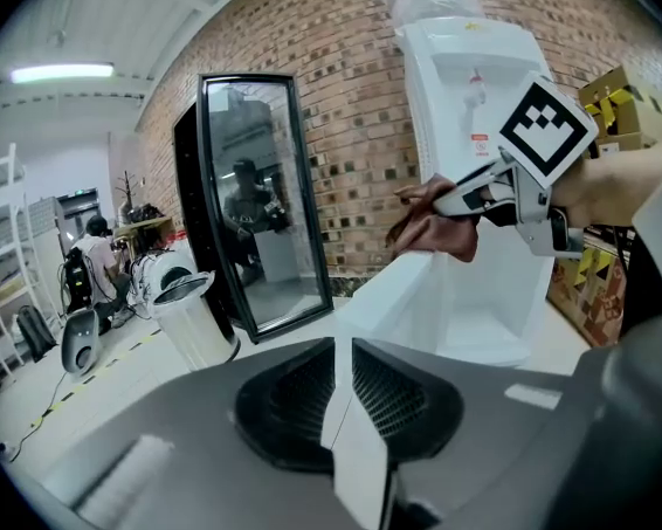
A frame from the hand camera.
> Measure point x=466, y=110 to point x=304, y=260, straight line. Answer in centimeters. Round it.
About 68 cm
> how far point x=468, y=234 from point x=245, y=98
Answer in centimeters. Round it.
About 79 cm
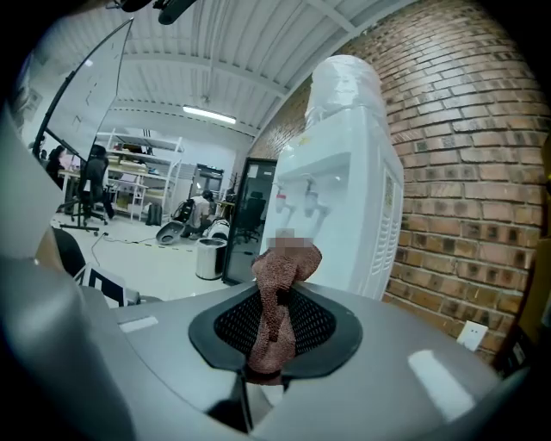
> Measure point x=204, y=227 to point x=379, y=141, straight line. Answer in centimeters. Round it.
About 246 cm
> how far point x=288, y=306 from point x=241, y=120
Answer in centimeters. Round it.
About 394 cm
